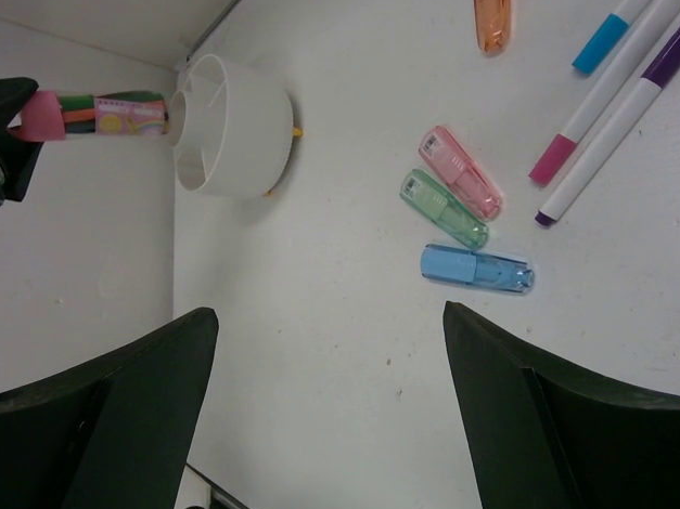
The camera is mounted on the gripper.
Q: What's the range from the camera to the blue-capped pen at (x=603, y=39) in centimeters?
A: Around 24.1cm.
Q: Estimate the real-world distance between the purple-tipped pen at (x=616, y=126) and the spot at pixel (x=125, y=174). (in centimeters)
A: Around 77.9cm.
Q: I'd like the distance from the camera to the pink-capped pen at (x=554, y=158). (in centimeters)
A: Around 25.8cm.
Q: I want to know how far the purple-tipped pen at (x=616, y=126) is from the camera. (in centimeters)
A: Around 23.4cm.
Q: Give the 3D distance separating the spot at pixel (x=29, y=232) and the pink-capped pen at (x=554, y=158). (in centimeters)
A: Around 75.6cm.
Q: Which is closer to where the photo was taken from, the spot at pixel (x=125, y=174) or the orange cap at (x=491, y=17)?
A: The orange cap at (x=491, y=17).
